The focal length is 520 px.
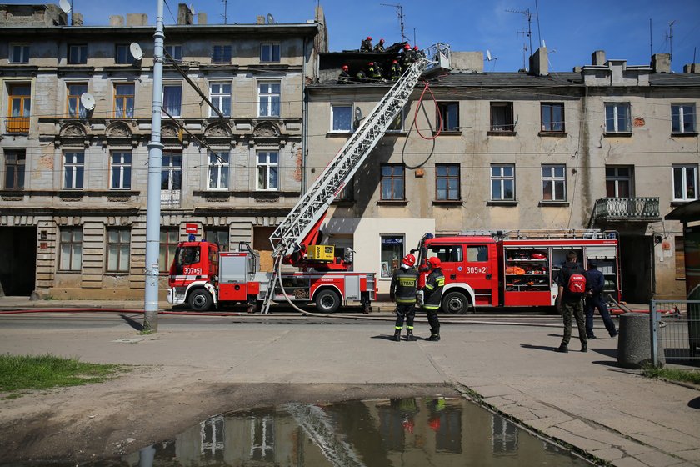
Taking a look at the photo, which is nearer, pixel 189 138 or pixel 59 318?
pixel 59 318

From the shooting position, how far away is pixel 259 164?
2695 cm

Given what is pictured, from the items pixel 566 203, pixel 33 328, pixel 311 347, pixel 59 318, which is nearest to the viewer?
pixel 311 347

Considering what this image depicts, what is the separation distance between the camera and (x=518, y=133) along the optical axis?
87.6ft

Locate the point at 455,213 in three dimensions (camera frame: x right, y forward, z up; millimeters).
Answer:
(5390, 26547, 1001)

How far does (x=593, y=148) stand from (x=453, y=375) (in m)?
22.6

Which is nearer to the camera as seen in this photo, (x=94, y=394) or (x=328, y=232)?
(x=94, y=394)

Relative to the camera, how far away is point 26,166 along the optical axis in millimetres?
27562

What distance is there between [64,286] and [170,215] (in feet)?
21.9

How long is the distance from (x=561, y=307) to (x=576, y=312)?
30cm

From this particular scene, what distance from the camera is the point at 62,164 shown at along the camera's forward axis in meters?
27.6

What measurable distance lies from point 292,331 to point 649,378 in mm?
8360

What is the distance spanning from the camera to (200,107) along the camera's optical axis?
27.2m

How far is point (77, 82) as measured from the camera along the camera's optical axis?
91.2ft

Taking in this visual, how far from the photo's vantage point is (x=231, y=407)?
6.09 metres

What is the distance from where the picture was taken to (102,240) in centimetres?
2692

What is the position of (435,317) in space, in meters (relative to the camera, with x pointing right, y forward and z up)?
(1.83, 11.13, -1.80)

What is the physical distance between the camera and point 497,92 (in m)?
26.8

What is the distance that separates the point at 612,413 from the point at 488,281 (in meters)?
13.8

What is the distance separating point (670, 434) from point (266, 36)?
87.5ft

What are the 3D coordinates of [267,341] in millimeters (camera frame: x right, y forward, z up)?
(-1827, 11555, -2402)

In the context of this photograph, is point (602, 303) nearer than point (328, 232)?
Yes

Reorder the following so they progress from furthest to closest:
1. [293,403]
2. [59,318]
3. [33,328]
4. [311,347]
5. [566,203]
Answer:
[566,203] → [59,318] → [33,328] → [311,347] → [293,403]
